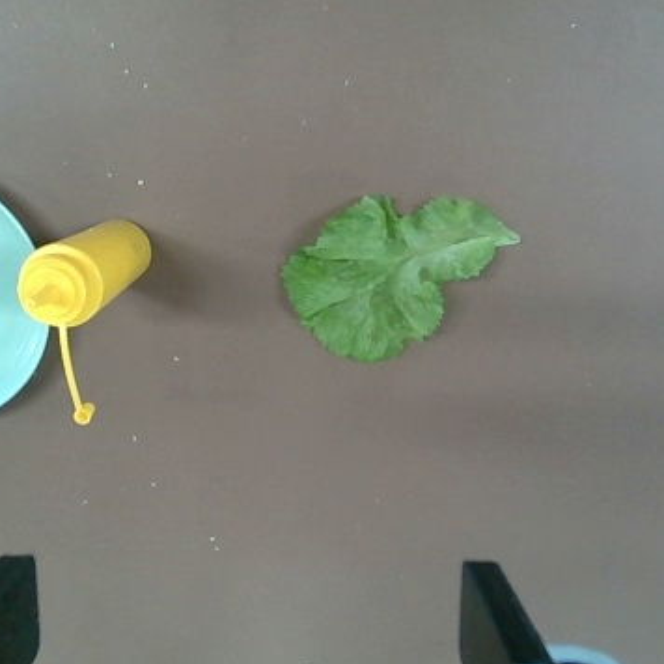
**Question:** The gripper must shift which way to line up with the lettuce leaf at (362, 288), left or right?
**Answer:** right

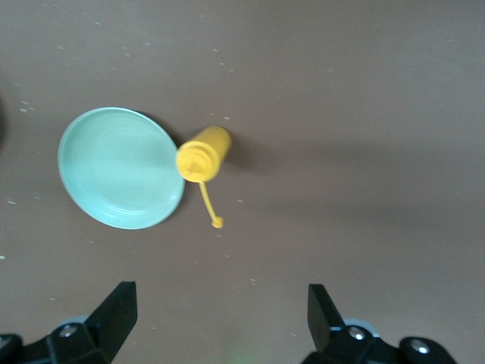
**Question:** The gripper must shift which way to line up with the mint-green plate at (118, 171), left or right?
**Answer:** left

